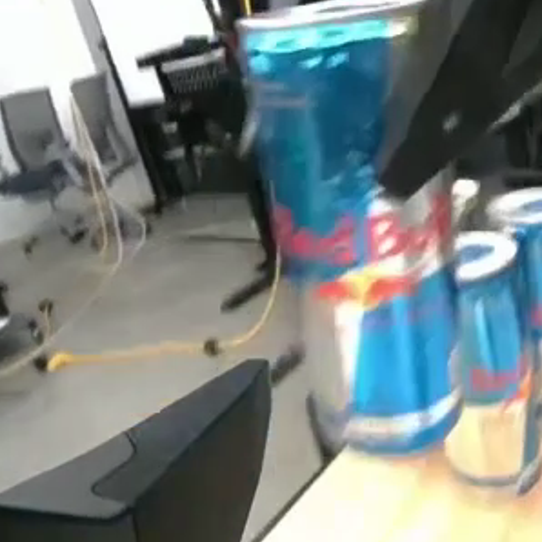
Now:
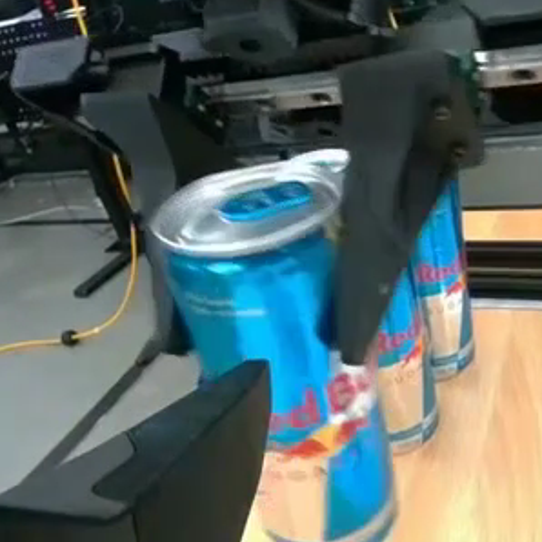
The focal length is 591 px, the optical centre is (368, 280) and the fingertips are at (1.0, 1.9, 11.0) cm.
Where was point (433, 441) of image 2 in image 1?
[533, 495]
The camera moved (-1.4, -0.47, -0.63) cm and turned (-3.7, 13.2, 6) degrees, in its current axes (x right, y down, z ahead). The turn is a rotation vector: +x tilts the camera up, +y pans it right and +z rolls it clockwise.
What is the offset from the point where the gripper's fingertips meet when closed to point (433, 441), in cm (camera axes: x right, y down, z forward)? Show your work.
In image 1: (533, 495)
Lens distortion: small
With the camera's turn undone = (533, 495) rotated by (3.7, -13.2, -6) degrees = (409, 435)
Shift in x = 409 - 433 = -24 px
Pixels from centre = 409 - 368 = 41 px
Depth = (focal length × move right - pixels from centre × move ahead) / shift = (591 × (-1.4) - 41 × (-0.63)) / (-24) = (-827.4 - (-25.83)) / (-24) = -801.57 / (-24) = 33.4 cm
Right of the camera = (x - centre x) × depth / focal length = (433 - 368) × 33.4 / 591 = 3.7 cm
Down from the camera = (y - centre y) × depth / focal length = (441 - 280) × 33.4 / 591 = 9.1 cm
From the fingertips = (right, down, depth) - fingertips = (3.7, 9.1, 33.4) - (1.0, 1.9, 11.0) = (2.7, 7.2, 22.4) cm
If I closed now, would that point be between the fingertips? no
